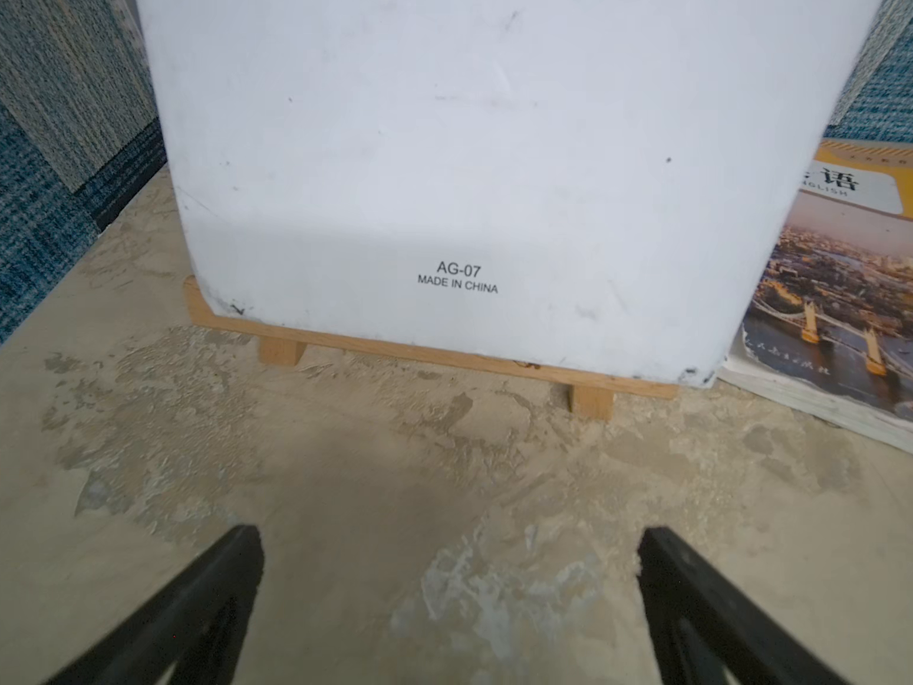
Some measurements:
The book at (887,337) lies ahead of the gripper tips, along the gripper axis, by 11.3 centimeters.
Relative to the end effector, the book at (887,337) falls on the right.
